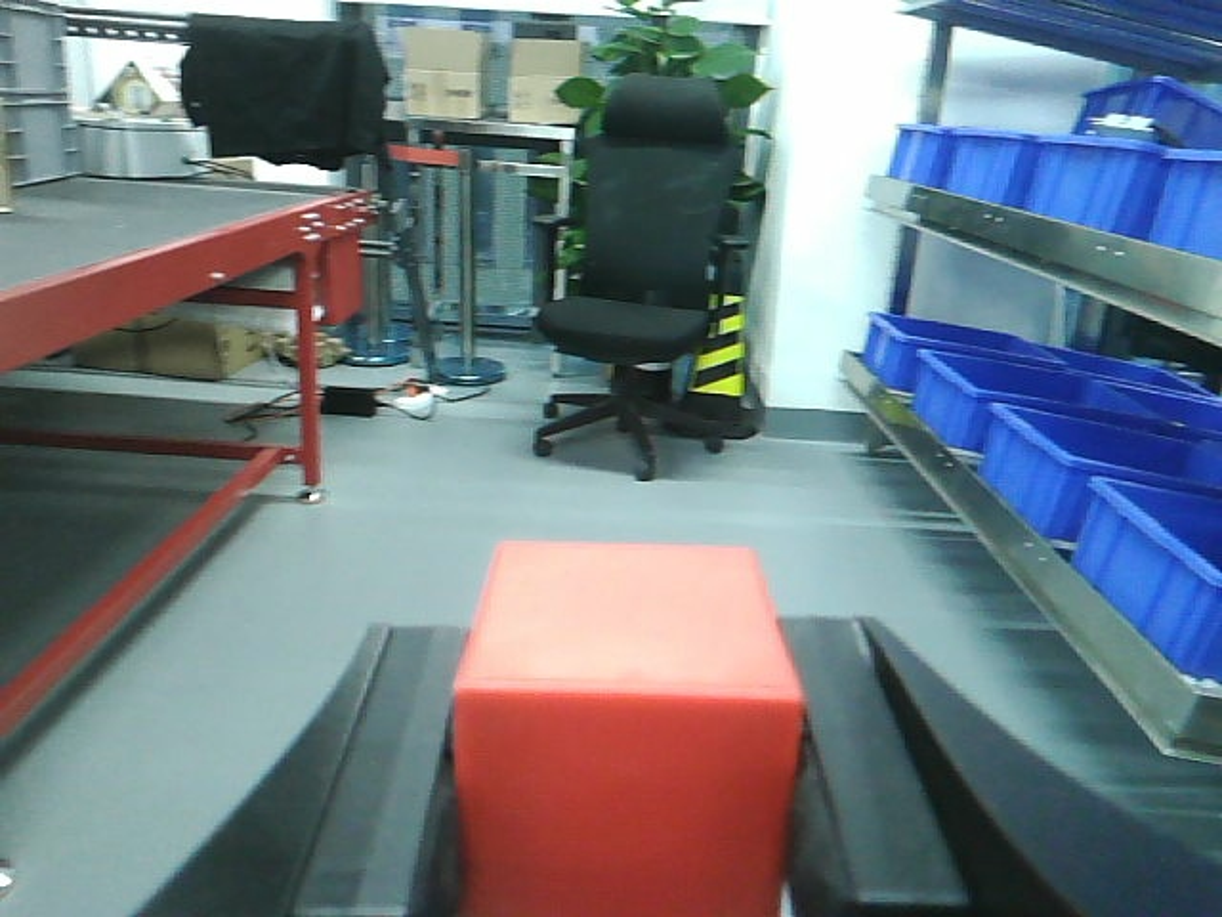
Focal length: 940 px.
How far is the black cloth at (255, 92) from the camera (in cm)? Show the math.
Real size ≈ 51.0 cm
Endpoints: (181, 88), (385, 99)
Size in pixels = √((385 − 181)² + (99 − 88)²) = 204 px
Distance from the camera = focal length × real size ÷ size in pixels = 940 × 51.0 ÷ 204 = 235.0 cm
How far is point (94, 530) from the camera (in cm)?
228.6
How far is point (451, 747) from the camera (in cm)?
8.5
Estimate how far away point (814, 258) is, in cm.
300.3
